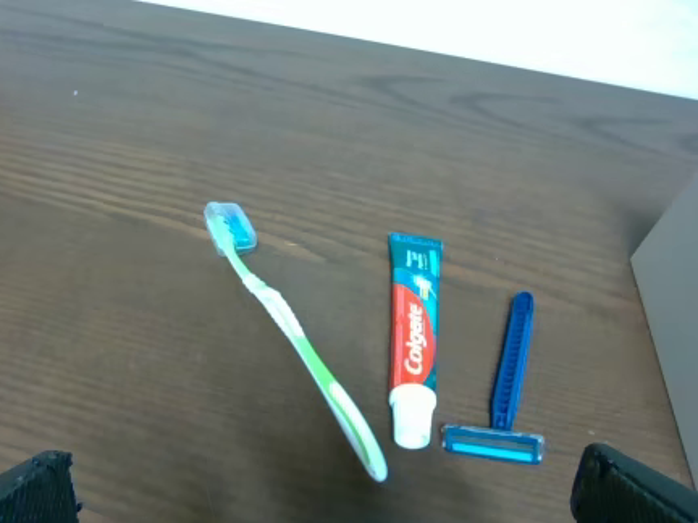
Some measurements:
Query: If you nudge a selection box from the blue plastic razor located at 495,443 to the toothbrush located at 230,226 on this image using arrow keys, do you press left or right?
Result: Left
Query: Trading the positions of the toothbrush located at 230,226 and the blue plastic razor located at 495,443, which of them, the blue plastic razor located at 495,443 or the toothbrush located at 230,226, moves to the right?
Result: The toothbrush
